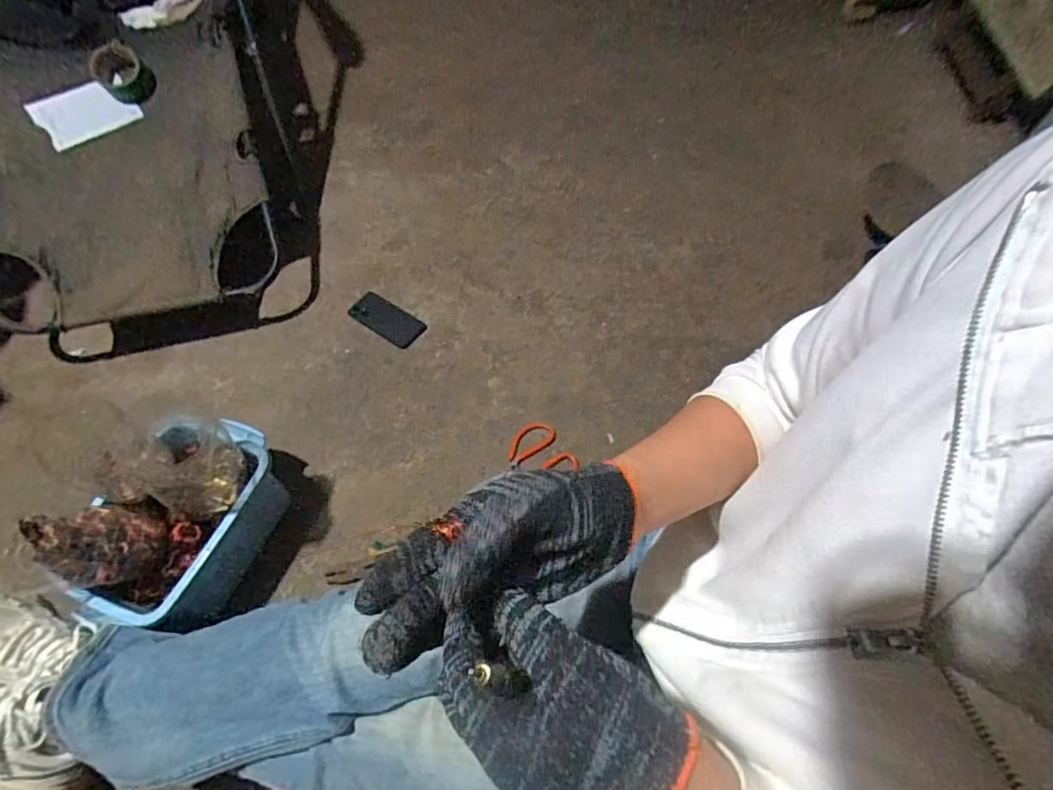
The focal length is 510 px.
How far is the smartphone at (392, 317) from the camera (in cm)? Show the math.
Edge pixels: (356, 300), (417, 339)
Physical size across the line of sight ≈ 14.4 cm
Apparent size = √((417 - 356)² + (339 - 300)²) = 72 px
Distance = focal length × physical size / apparent size = 510 × 14.4 / 72 = 102.0 cm
